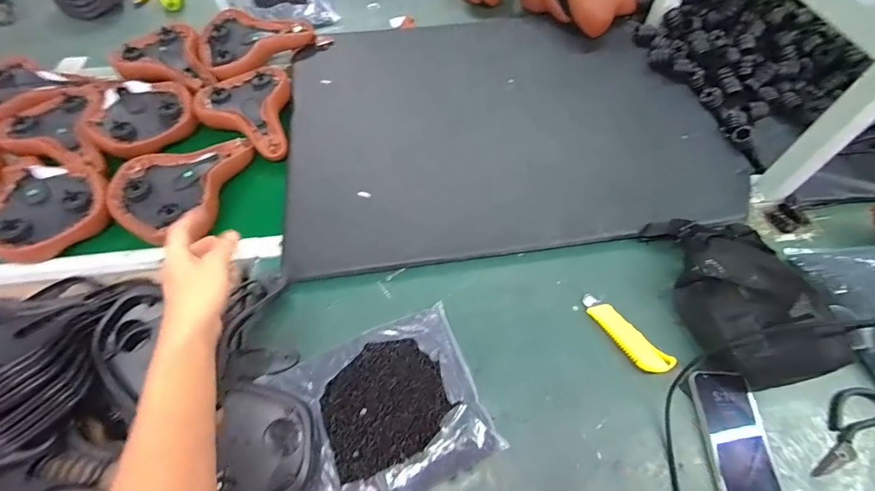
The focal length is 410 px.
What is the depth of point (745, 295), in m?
0.554
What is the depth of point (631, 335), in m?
0.599
